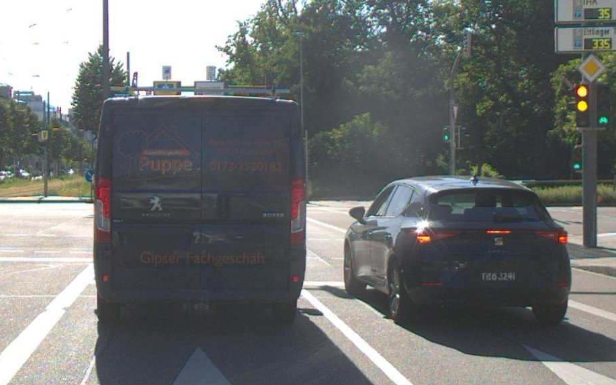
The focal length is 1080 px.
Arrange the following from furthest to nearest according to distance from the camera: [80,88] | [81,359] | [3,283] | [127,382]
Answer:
[80,88], [3,283], [81,359], [127,382]

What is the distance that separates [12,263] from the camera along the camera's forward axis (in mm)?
17750

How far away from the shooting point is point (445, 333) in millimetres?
10402

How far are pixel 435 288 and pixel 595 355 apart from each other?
69.1 inches

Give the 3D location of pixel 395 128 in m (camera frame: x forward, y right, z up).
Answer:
(62.16, 4.94, 3.46)

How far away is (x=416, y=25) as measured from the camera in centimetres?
7068

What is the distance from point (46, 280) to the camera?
48.5 ft

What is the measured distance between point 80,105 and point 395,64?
18006mm

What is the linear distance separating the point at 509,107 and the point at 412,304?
70171 millimetres

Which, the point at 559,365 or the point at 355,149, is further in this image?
the point at 355,149

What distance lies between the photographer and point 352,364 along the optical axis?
28.5 ft

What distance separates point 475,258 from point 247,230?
2.21 metres

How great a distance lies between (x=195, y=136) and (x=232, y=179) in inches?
20.4

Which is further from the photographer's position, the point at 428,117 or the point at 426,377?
the point at 428,117

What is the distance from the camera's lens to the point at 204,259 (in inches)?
399

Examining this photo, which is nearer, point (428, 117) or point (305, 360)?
point (305, 360)

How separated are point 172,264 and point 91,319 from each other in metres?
1.39

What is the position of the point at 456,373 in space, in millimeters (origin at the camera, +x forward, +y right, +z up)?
(8344, 1117, -1306)

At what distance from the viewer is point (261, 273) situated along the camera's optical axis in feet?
33.5

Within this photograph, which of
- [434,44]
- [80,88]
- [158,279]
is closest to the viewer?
[158,279]

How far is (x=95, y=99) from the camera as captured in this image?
5735 cm

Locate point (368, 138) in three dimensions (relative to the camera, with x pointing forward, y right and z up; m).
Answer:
(58.00, 3.18, 2.71)

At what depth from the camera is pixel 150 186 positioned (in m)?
10.0
